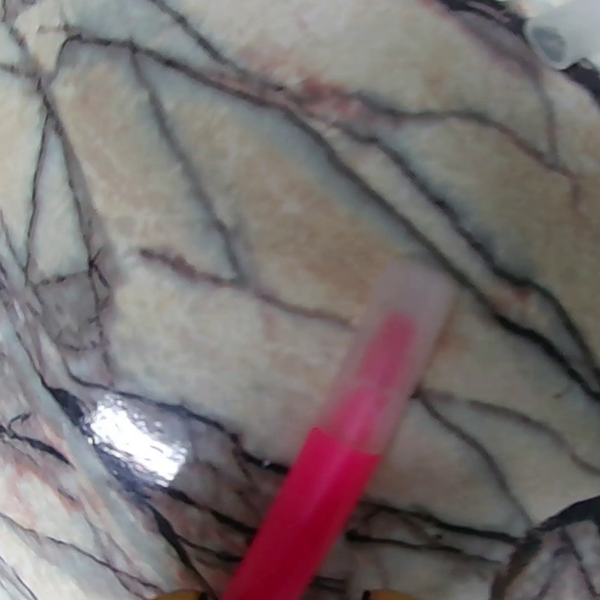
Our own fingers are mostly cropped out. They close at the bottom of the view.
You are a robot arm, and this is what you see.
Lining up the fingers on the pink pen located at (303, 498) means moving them 0.001 m to the right and 0.018 m up.
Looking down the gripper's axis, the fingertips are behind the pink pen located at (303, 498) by 0.007 m.
